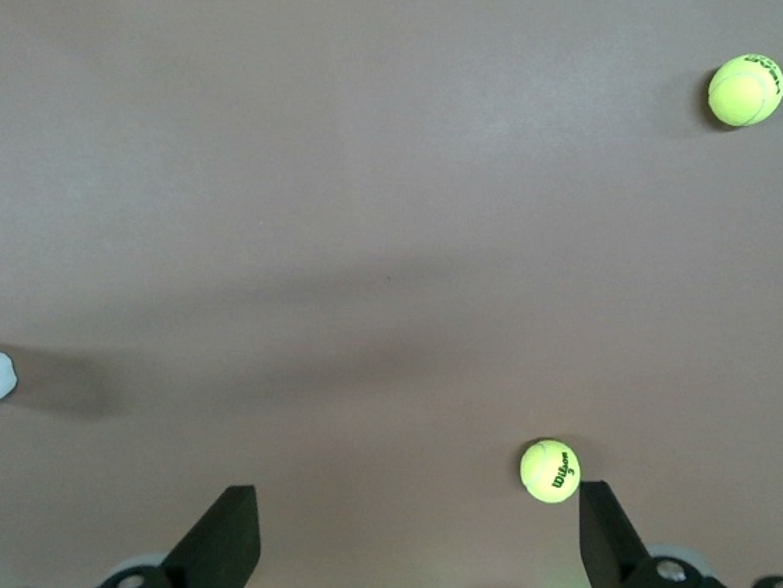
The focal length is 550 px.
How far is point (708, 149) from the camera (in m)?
0.585
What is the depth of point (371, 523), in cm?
68.9
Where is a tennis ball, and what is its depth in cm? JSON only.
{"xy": [749, 84], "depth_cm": 51.9}
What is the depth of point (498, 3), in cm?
55.8
